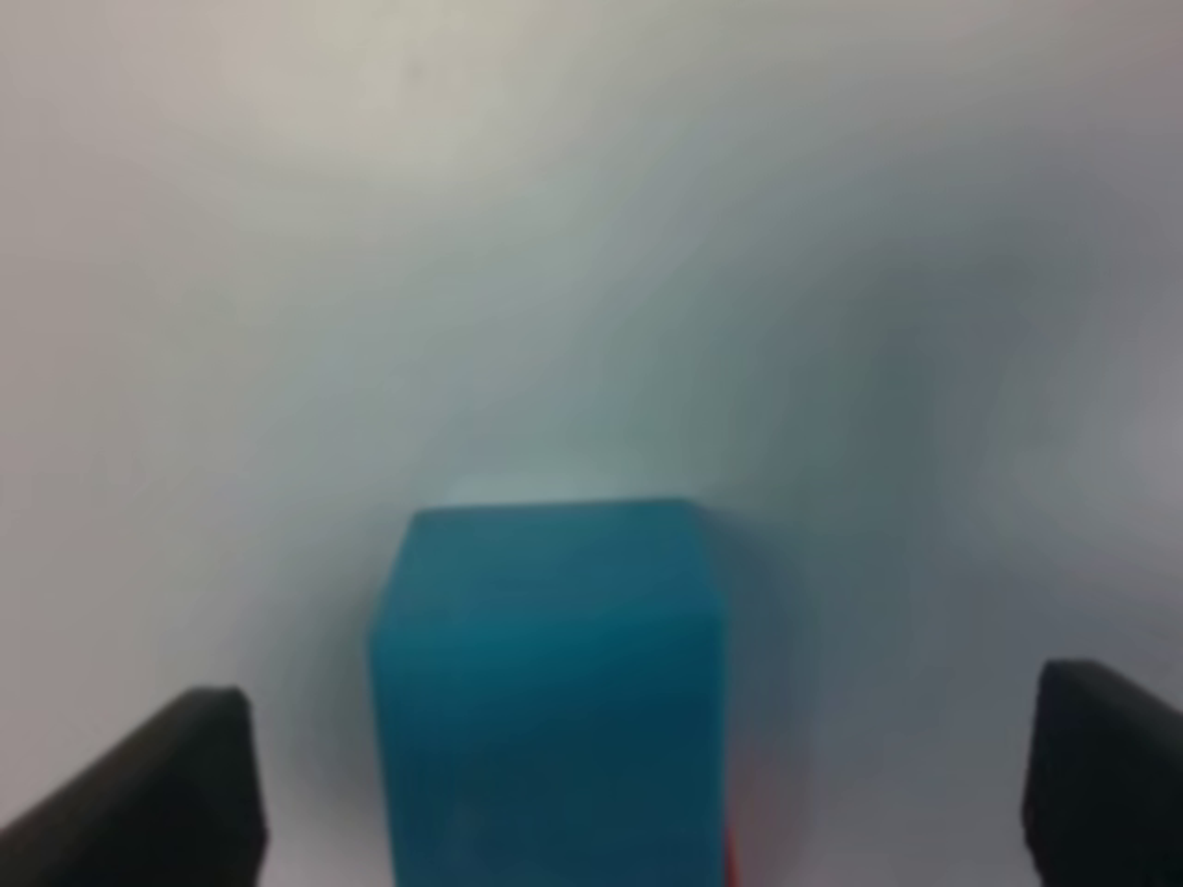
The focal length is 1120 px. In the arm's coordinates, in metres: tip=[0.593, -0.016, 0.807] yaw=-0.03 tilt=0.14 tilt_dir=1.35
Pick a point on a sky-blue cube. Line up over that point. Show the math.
Sky-blue cube: pixel (546, 703)
Where the gripper would land: (618, 724)
Gap right in the picture ≈ -0.008 m
Gap up in the picture ≈ 0.003 m
Picture right, in the arm's axes = (cos(yaw), sin(yaw)) = (cos(-0.03), sin(-0.03)) = (1.000, -0.030)
Picture up, in the arm's axes = (-sin(yaw), cos(yaw)) = (0.030, 1.000)
Move = gap right × picture right + gap up × picture up = -0.008 × (1.000, -0.030) + 0.003 × (0.030, 1.000) = (-0.008, 0.003) m
Target = tip + move = (0.593, -0.016) + (-0.008, 0.003) = (0.585, -0.013) m
Distance to move = √((-0.008)² + 0.003²) = 0.009 m
Lined up before moving (within 0.02 m)? 0.009 < 0.02, so yes
